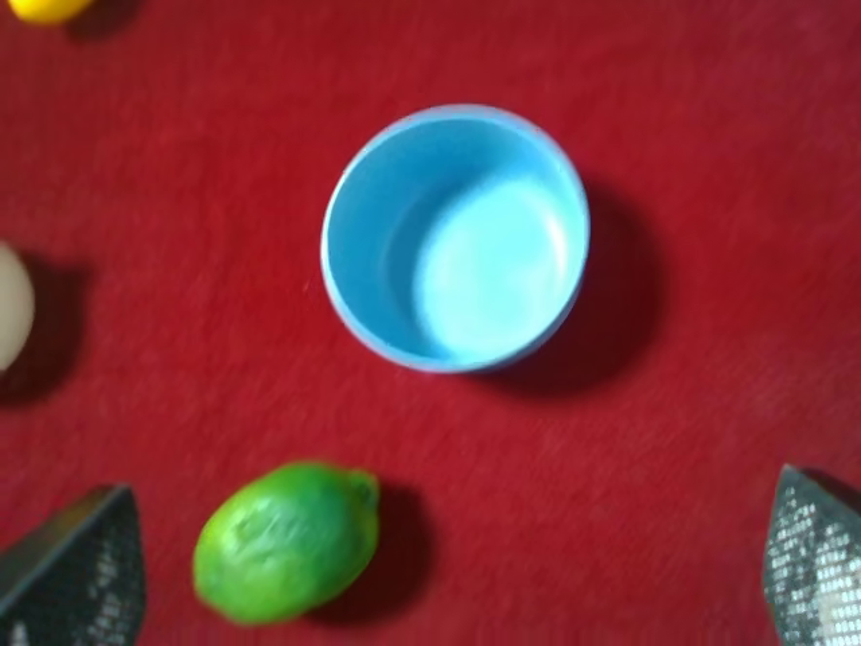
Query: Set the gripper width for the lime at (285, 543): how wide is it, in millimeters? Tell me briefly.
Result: The estimated width of the lime at (285, 543) is 59 mm.
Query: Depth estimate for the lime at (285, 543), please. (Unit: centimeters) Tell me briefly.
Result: From where the picture was taken, the lime at (285, 543) is about 33.1 cm away.
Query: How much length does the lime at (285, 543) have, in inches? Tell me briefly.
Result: The longest visible dimension of the lime at (285, 543) is 3.4 in.
